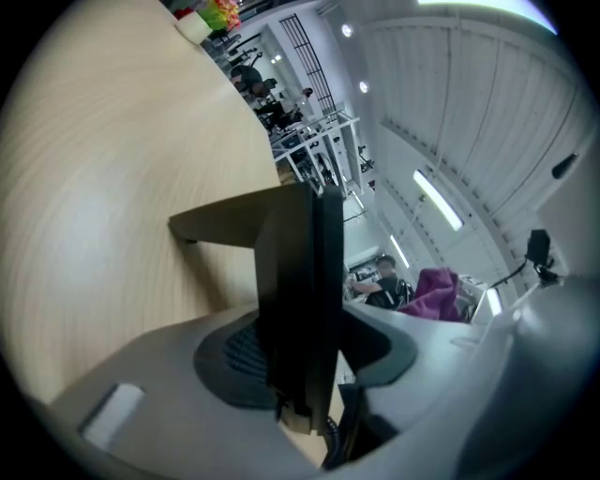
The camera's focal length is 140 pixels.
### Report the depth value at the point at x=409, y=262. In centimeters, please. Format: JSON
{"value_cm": 358}

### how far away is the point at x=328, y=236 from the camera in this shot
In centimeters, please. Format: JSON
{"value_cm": 8}

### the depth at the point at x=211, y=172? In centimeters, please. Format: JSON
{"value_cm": 14}

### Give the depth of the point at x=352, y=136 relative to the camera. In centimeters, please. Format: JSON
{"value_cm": 194}

